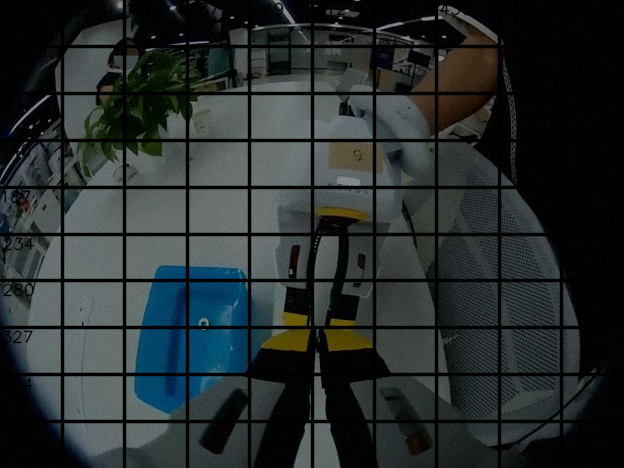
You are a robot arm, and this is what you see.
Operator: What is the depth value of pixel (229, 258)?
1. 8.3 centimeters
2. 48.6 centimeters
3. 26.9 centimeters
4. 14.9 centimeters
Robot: 3.
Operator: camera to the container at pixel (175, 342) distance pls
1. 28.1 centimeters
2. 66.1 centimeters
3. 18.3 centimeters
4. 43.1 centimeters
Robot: 3.
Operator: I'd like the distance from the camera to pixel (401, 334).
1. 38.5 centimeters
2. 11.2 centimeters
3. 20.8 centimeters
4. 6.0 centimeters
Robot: 3.
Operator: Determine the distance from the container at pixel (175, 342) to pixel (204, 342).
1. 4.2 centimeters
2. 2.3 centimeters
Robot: 1.
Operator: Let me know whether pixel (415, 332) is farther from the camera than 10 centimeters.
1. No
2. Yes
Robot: 2.
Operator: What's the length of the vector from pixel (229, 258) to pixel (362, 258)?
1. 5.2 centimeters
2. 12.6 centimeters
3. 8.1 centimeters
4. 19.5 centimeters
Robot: 4.
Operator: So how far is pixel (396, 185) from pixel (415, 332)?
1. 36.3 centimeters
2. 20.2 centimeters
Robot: 2.
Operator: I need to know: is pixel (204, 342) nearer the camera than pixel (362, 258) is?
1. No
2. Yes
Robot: 1.
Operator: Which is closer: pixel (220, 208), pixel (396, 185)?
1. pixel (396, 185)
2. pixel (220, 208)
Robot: 1.
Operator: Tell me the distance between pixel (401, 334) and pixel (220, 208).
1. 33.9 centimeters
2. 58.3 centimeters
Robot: 1.
